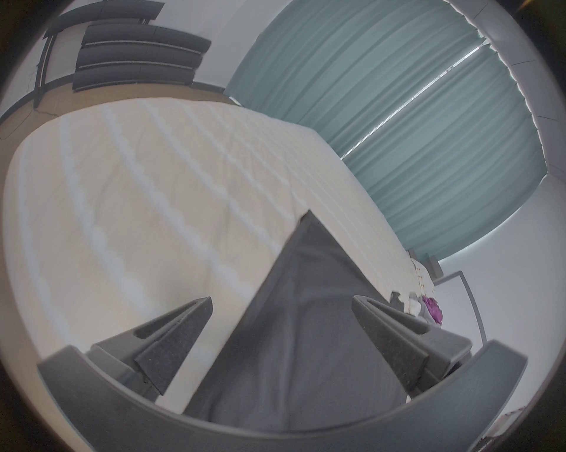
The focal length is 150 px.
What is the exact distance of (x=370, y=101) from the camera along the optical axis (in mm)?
993

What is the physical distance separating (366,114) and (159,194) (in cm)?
160.0

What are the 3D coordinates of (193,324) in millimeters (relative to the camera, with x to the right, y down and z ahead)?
(-50, 55, 69)

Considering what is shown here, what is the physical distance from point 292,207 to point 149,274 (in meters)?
0.25

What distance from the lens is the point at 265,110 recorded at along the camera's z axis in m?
1.45

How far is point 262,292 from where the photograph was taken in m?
0.16

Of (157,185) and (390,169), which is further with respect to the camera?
(390,169)

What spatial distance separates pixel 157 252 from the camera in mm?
117

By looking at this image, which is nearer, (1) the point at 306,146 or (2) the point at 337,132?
(1) the point at 306,146

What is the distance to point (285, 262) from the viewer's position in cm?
20.3

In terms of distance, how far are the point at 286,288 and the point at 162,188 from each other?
19.2 cm

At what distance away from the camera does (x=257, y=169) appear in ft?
0.95

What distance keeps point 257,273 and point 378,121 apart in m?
1.58

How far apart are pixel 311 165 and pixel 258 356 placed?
0.53 m

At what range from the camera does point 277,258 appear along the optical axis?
0.673 ft

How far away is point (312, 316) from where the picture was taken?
184 millimetres

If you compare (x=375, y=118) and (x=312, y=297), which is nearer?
(x=312, y=297)

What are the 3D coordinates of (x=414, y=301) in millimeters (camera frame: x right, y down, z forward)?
(632, 360, 541)

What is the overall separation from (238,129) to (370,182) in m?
1.39

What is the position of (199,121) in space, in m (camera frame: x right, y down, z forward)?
(-0.168, -0.214, 0.248)

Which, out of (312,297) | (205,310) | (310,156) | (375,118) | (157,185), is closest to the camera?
(205,310)

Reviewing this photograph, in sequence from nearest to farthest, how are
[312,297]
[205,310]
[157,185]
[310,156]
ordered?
[205,310], [157,185], [312,297], [310,156]

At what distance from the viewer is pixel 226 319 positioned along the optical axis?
0.13 m
